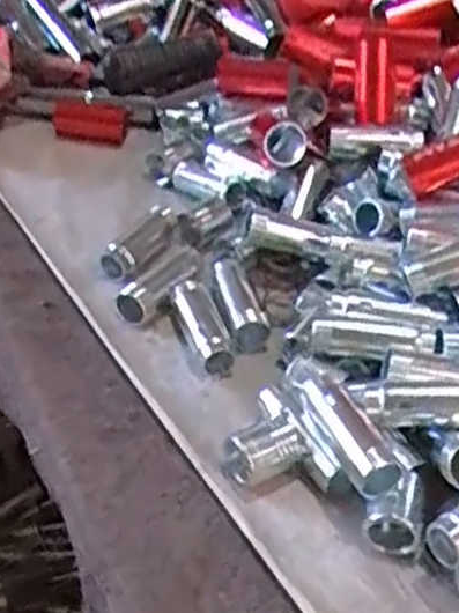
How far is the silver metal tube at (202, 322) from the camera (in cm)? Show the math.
Endpoints: (181, 282), (225, 375)
Real size: about 6.5 cm
Size in pixels = sqrt((225 - 181)^2 + (375 - 282)^2) = 103 px
Focal length: about 860 px
Depth = focal length * real size / size in pixels = 860 * 6.5 / 103 = 54.3 cm
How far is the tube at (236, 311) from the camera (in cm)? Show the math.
Endpoints: (221, 258), (259, 352)
Real size: about 6.6 cm
Size in pixels = sqrt((259 - 221)^2 + (352 - 258)^2) = 101 px
Depth = focal length * real size / size in pixels = 860 * 6.6 / 101 = 56.2 cm
